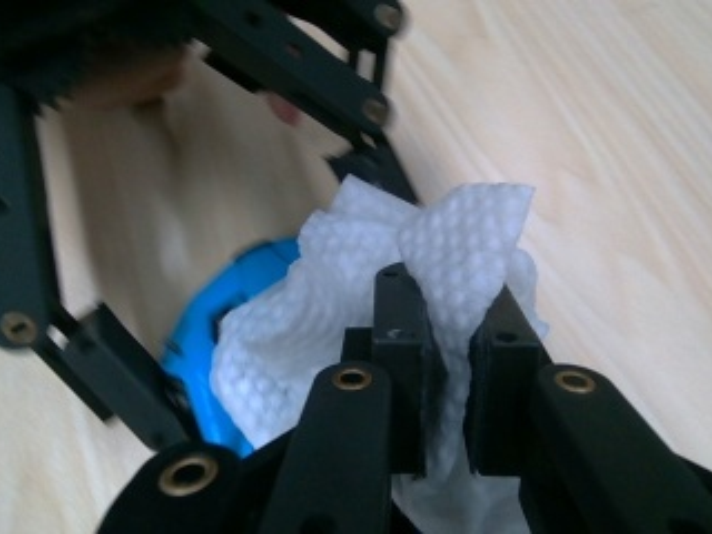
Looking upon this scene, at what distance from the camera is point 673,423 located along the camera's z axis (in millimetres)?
129

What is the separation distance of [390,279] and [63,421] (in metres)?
0.106

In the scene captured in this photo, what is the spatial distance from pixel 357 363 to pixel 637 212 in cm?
13.5

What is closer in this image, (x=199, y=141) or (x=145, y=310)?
(x=145, y=310)

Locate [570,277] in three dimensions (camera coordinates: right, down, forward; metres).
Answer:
(0.068, 0.003, 0.148)

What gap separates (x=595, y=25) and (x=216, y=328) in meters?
0.194

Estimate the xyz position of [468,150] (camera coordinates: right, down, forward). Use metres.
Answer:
(0.040, -0.042, 0.170)

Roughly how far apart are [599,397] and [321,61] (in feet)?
0.292

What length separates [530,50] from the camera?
19.1 centimetres

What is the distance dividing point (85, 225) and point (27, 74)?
0.075 metres

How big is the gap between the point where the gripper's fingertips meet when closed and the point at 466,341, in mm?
36

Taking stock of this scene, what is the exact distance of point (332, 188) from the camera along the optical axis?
16.4 cm

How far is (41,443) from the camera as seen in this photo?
0.430 feet

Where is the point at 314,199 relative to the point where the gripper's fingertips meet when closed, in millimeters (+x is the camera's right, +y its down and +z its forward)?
(-29, -29, 50)

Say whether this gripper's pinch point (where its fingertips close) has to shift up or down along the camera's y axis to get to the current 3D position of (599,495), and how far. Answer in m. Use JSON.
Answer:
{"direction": "down", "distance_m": 0.016}

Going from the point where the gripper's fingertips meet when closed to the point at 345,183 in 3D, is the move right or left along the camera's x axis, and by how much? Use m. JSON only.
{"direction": "left", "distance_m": 0.018}

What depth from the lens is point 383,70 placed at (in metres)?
0.122

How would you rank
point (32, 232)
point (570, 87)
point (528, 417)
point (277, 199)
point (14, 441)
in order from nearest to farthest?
1. point (528, 417)
2. point (32, 232)
3. point (14, 441)
4. point (277, 199)
5. point (570, 87)

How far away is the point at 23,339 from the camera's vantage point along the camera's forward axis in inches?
3.77

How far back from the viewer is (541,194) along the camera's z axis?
0.529 ft

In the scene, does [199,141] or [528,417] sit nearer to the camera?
[528,417]

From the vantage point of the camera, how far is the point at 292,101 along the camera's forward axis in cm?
12.1

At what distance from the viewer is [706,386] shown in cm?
13.3

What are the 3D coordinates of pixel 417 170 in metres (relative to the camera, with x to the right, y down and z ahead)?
(0.021, -0.033, 0.166)

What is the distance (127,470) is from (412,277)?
0.096 m

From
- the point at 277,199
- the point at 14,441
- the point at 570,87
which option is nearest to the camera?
the point at 14,441
